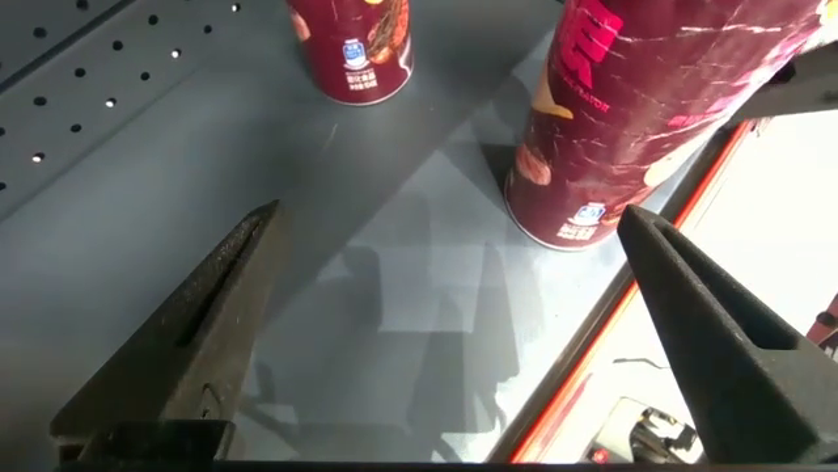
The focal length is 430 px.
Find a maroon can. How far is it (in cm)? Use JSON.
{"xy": [354, 32], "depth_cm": 20.4}
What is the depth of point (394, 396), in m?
0.186
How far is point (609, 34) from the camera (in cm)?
11.1
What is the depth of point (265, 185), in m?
0.220
